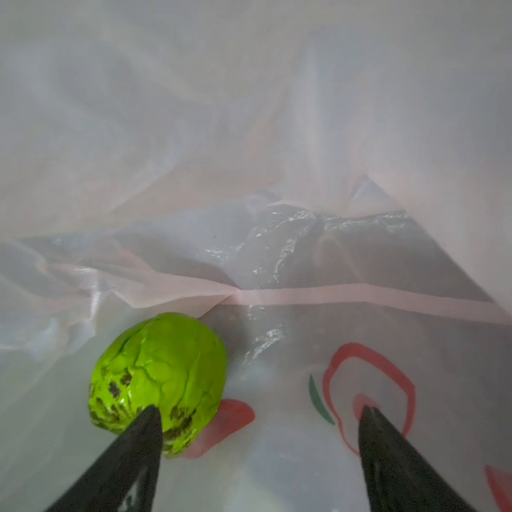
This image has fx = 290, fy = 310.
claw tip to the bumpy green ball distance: 7.2 centimeters
